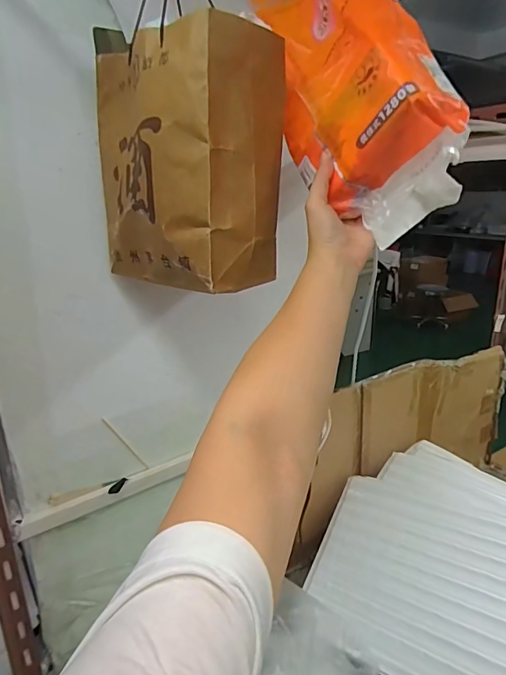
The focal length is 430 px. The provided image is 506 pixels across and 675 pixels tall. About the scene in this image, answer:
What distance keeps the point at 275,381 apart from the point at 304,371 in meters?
0.031

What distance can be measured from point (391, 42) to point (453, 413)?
3.299 feet

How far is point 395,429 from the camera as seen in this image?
3.478 feet

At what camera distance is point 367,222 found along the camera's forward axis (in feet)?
1.524

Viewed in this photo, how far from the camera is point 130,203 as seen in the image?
45.6 centimetres

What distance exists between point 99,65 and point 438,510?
928mm

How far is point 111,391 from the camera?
61.9 cm

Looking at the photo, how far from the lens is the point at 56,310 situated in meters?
0.521

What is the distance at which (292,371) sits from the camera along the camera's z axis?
0.321m

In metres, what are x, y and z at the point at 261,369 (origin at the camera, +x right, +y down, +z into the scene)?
(0.006, 0.023, 0.317)

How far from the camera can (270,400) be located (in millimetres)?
301

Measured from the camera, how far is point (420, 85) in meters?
0.363

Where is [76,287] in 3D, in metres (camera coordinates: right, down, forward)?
(-0.221, -0.063, 0.529)

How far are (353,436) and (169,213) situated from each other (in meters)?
0.713

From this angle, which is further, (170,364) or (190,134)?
(170,364)

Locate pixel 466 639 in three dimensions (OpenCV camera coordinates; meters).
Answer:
(0.337, 0.475, 0.705)

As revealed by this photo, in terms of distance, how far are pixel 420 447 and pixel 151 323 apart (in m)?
0.746

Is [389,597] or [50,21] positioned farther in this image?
[389,597]

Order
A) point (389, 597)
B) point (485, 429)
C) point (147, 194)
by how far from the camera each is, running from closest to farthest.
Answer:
point (147, 194)
point (389, 597)
point (485, 429)

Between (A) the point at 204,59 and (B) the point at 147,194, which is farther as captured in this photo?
(B) the point at 147,194

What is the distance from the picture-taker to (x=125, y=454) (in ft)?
2.145

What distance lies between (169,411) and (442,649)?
0.571 m

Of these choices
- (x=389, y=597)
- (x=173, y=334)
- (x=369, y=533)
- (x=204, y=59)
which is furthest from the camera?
(x=369, y=533)
